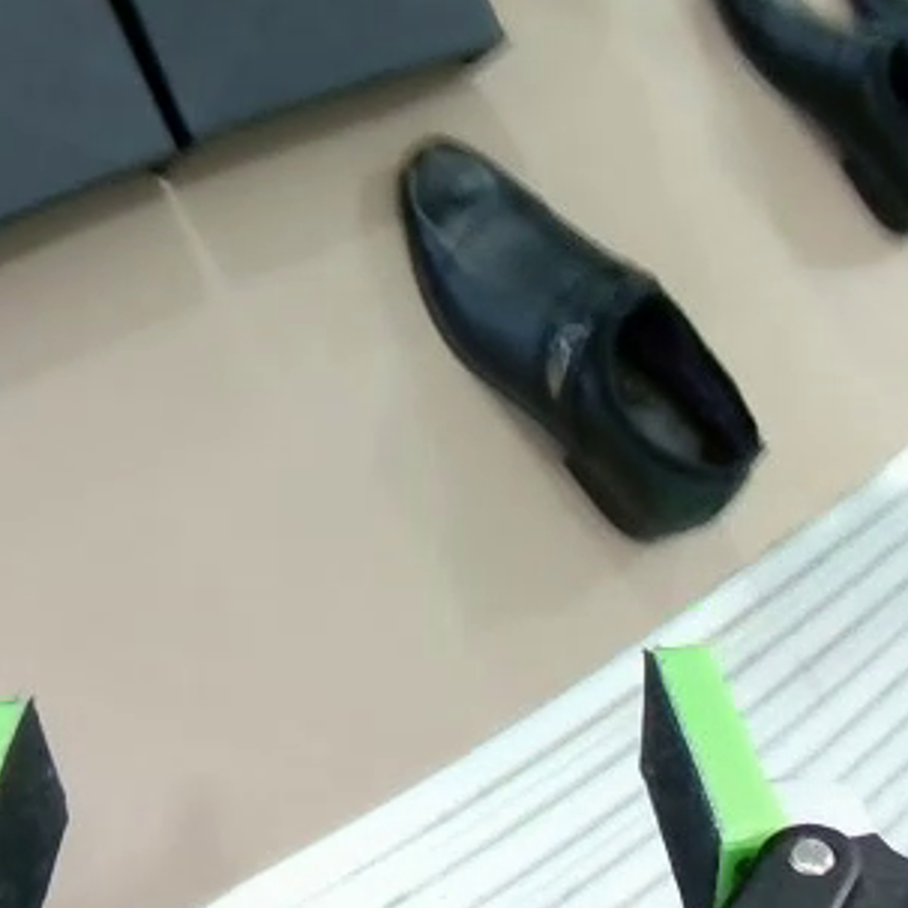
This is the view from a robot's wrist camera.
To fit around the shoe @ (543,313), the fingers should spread 98 millimeters.
